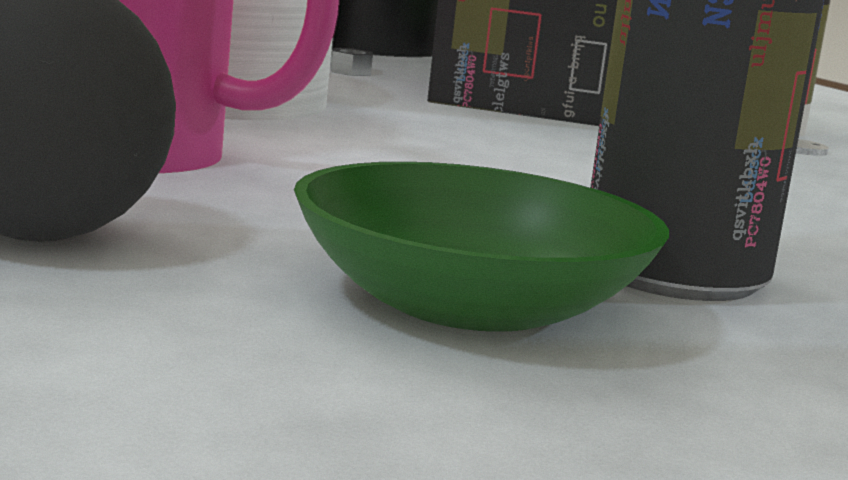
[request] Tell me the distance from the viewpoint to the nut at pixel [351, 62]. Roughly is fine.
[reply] 665 millimetres
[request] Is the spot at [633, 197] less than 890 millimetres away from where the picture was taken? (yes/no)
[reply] yes
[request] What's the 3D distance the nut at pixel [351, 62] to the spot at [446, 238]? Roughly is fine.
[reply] 309 millimetres
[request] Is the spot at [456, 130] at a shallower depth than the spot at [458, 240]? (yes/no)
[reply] no
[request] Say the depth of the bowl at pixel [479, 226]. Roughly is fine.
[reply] 374 millimetres
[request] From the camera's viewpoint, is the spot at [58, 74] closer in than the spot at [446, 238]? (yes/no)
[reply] yes
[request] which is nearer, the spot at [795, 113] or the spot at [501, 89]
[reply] the spot at [795, 113]
